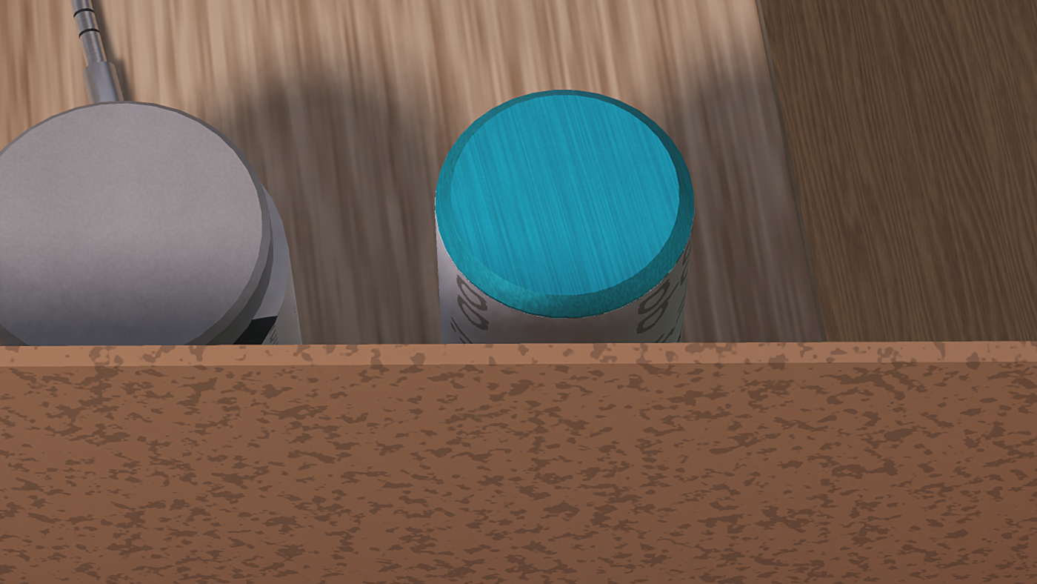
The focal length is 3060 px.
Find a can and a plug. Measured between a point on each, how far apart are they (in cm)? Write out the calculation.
Can: at (563, 225), depth ≈ 77.1 cm
Plug: at (95, 56), depth ≈ 92.7 cm
Gap across the image ≈ 15.0 cm
Depth gap = 92.7 - 77.1 = 15.6 cm
Distance = √(gap across the image² + depth gap²) = √(15.0² + 15.6²) = 21.6 cm
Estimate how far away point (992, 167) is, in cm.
172.5
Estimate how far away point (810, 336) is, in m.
0.893
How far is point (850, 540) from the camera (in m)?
0.732
